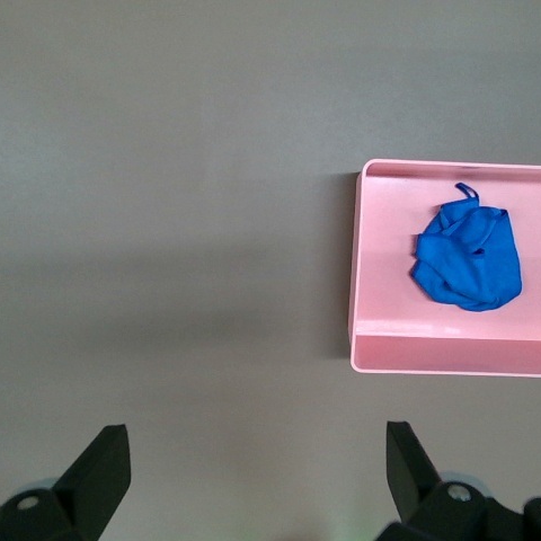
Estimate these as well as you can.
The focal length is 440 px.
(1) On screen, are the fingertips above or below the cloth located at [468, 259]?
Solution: Below
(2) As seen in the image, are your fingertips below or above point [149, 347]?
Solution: Below
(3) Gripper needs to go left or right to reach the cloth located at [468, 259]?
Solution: Right
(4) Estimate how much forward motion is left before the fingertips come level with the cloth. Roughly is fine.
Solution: 38 centimeters
